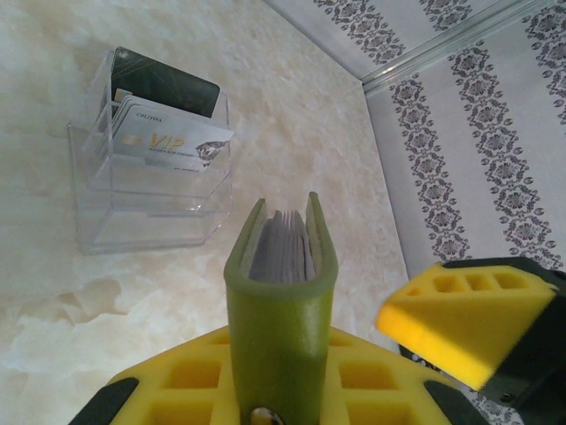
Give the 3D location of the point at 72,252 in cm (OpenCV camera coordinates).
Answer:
(-13.4, 2.5, 22.7)

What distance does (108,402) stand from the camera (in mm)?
56

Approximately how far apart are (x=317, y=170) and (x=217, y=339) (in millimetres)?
448

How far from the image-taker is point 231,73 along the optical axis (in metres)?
0.413

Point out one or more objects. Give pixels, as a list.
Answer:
- clear stand [150,204]

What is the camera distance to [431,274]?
14.8 cm

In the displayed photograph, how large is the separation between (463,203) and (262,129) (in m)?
0.477

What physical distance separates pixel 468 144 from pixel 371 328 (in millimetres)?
437

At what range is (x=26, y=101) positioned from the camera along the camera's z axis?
0.755 ft

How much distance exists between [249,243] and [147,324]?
0.716 feet

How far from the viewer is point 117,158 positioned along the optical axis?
0.243m

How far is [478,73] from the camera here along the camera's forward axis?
697 mm

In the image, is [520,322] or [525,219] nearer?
[520,322]

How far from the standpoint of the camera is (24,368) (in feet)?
0.629

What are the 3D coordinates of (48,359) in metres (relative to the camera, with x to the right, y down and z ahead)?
(-0.134, 0.084, 0.201)

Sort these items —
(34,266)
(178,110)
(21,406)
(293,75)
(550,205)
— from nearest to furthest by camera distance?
(21,406) < (34,266) < (178,110) < (293,75) < (550,205)

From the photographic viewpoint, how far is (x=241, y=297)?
0.048 metres

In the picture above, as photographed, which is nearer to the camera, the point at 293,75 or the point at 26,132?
the point at 26,132
